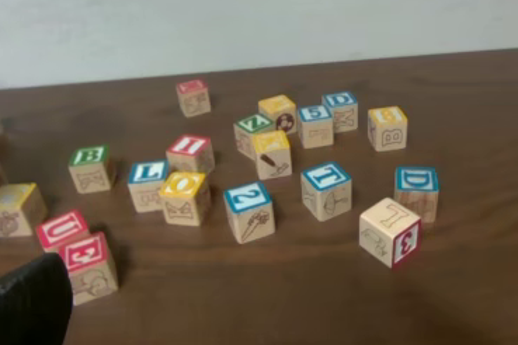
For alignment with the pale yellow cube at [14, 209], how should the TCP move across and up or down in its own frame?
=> Left: 21.5 centimeters and down: 12.6 centimeters.
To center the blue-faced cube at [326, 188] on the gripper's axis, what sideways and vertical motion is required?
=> Right: 2.1 centimeters and down: 10.9 centimeters.
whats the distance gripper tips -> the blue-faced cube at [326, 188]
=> 24.7 centimeters.
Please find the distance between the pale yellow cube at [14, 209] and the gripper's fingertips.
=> 32.9 centimeters.
